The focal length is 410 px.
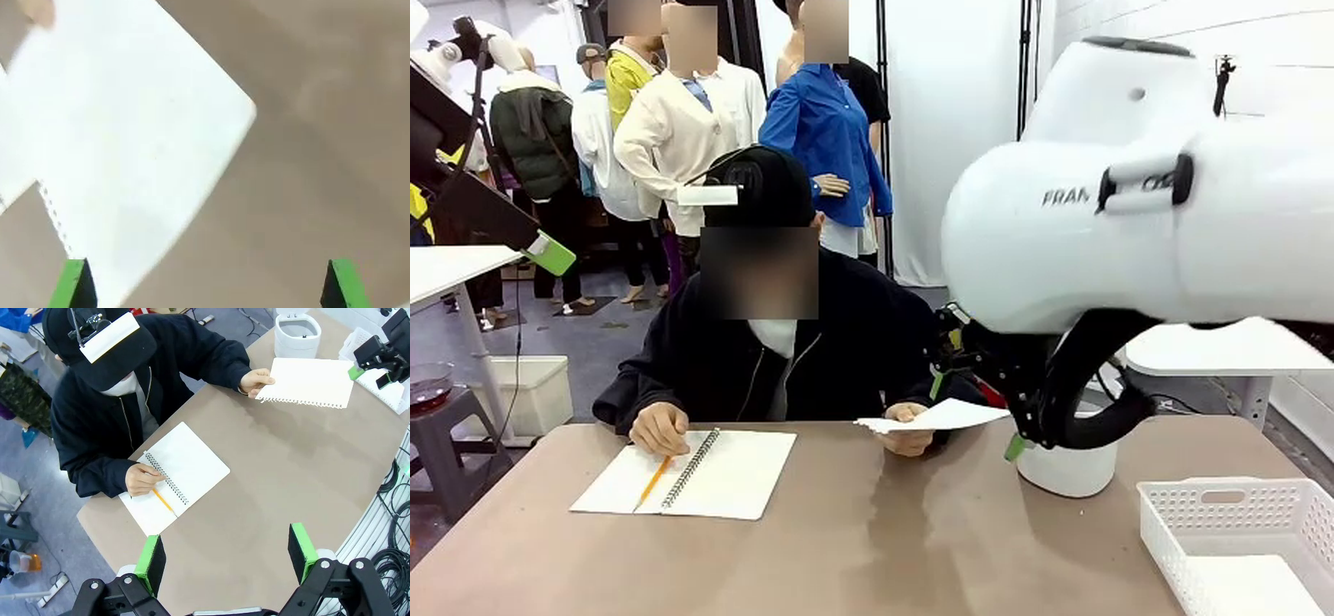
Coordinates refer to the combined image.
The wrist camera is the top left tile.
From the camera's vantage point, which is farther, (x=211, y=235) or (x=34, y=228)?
(x=34, y=228)

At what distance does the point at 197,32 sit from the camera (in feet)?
1.209

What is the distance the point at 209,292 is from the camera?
45.1 centimetres

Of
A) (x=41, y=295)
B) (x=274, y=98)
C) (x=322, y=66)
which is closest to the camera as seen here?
(x=322, y=66)

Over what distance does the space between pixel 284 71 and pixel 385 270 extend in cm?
21.3

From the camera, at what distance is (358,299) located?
0.108m

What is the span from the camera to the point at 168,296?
47.7cm

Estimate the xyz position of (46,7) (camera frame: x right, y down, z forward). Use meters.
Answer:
(-0.115, -0.105, 0.270)

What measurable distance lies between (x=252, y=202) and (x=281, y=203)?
1.11 inches

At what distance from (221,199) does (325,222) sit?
10.5cm

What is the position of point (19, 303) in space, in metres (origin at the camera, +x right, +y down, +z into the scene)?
(-0.319, 0.246, 0.620)

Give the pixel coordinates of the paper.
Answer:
[128, 149]

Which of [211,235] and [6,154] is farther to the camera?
[6,154]

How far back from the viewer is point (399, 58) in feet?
1.006

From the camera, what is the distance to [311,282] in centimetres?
39.8

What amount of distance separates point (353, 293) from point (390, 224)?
27.0 centimetres

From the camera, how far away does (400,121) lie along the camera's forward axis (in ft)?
1.053

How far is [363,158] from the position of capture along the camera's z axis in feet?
1.124
